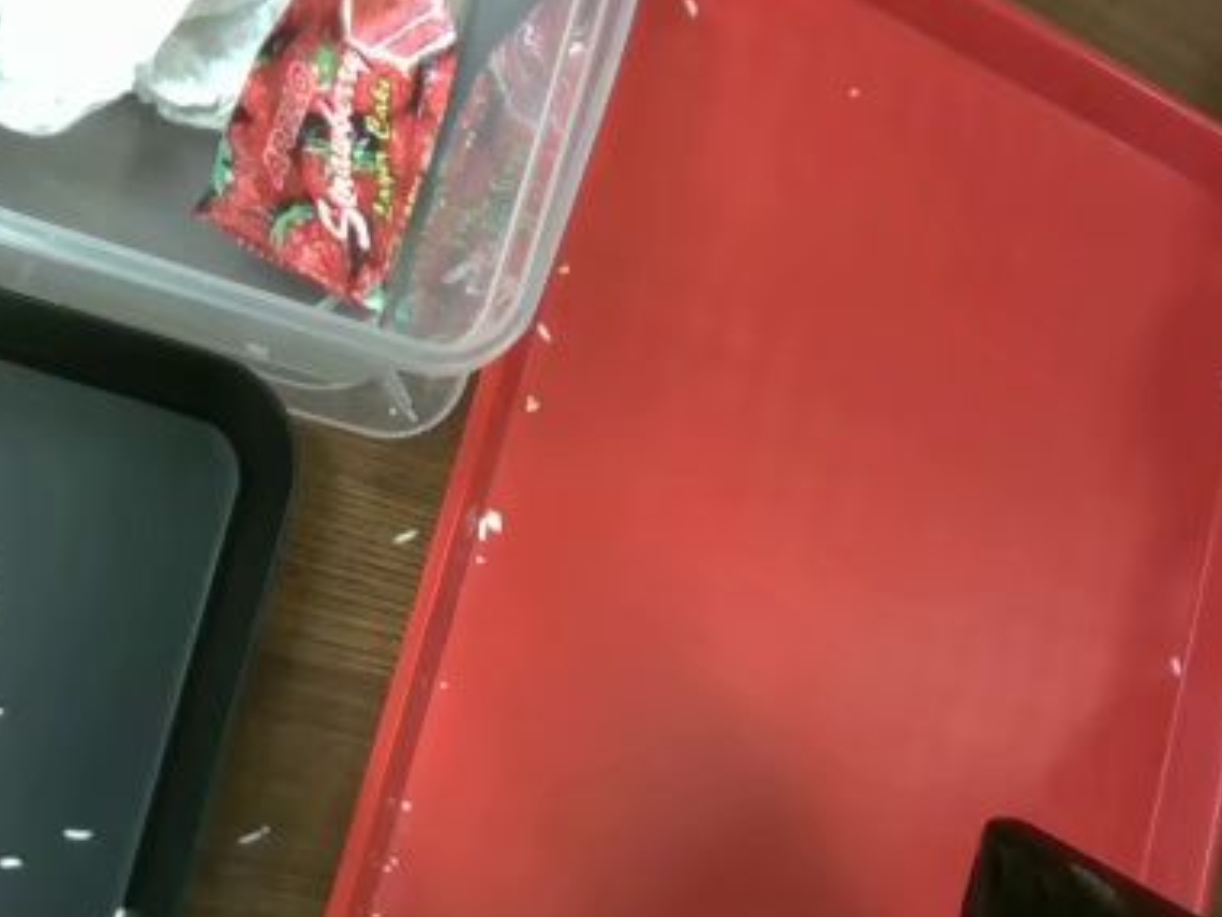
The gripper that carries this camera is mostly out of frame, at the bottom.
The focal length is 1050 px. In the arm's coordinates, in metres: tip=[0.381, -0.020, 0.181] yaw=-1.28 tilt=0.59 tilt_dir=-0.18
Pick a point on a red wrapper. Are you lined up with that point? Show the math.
Red wrapper: at (348, 88)
Going straight down, the gripper lands at: (260, 675)
Error right in the picture: about 0.018 m
Error up in the picture: about 0.153 m
Picture right, in the arm's axes = (cos(yaw), sin(yaw)) = (cos(-1.28), sin(-1.28)) = (0.287, -0.958)
Picture up, in the arm's axes = (-sin(yaw), cos(yaw)) = (0.958, 0.287)
Move = error right * picture right + error up * picture up = 0.018 * (0.287, -0.958) + 0.153 * (0.958, 0.287) = (0.152, 0.027) m
Goal = tip + move = (0.381, -0.020) + (0.152, 0.027) = (0.533, 0.007) m
Length of the move = sqrt(0.152^2 + 0.027^2) = 0.154 m
Lined up (within 0.02 m)? 0.154 >= 0.02, so no
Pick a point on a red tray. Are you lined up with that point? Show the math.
Red tray: at (847, 616)
Going straight down, the gripper lands at: (260, 675)
Error right in the picture: about 0.183 m
Error up in the picture: about 0.014 m
Picture right, in the arm's axes = (cos(yaw), sin(yaw)) = (cos(-1.28), sin(-1.28)) = (0.287, -0.958)
Picture up, in the arm's axes = (-sin(yaw), cos(yaw)) = (0.958, 0.287)
Move = error right * picture right + error up * picture up = 0.183 * (0.287, -0.958) + 0.014 * (0.958, 0.287) = (0.066, -0.171) m
Goal = tip + move = (0.381, -0.020) + (0.066, -0.171) = (0.447, -0.191) m
Length of the move = sqrt(0.066^2 + (-0.171)^2) = 0.183 m
Lined up (within 0.02 m)? 0.183 >= 0.02, so no
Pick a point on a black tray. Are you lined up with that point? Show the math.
Black tray: at (120, 464)
Going straight down, the gripper lands at: (260, 675)
Error right in the picture: about -0.037 m
Error up in the picture: about 0.055 m
Picture right, in the arm's axes = (cos(yaw), sin(yaw)) = (cos(-1.28), sin(-1.28)) = (0.287, -0.958)
Picture up, in the arm's axes = (-sin(yaw), cos(yaw)) = (0.958, 0.287)
Move = error right * picture right + error up * picture up = -0.037 * (0.287, -0.958) + 0.055 * (0.958, 0.287) = (0.042, 0.051) m
Goal = tip + move = (0.381, -0.020) + (0.042, 0.051) = (0.423, 0.031) m
Length of the move = sqrt(0.042^2 + 0.051^2) = 0.066 m
Lined up (within 0.02 m)? 0.066 >= 0.02, so no
